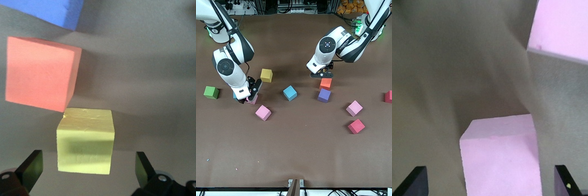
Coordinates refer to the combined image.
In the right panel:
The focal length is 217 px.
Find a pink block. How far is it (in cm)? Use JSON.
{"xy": [501, 160], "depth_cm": 16.7}
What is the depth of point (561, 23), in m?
0.15
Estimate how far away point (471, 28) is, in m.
0.21
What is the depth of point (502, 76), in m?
0.22
